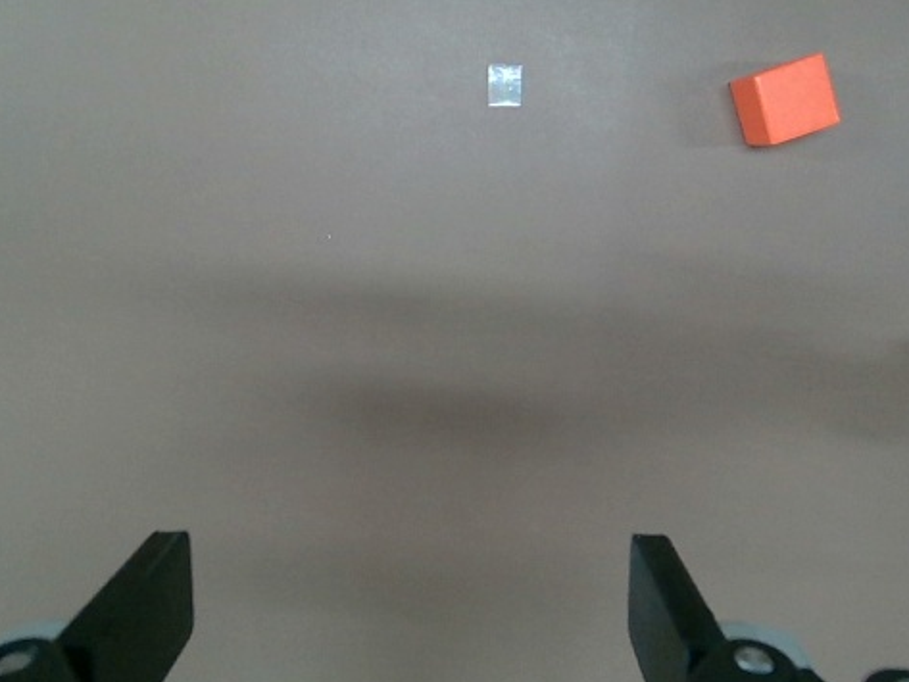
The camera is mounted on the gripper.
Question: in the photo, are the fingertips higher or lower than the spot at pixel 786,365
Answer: lower

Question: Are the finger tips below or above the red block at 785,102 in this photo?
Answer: below

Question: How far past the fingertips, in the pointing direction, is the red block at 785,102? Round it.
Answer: 35 centimetres

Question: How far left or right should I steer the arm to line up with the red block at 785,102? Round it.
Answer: 23 centimetres to the right

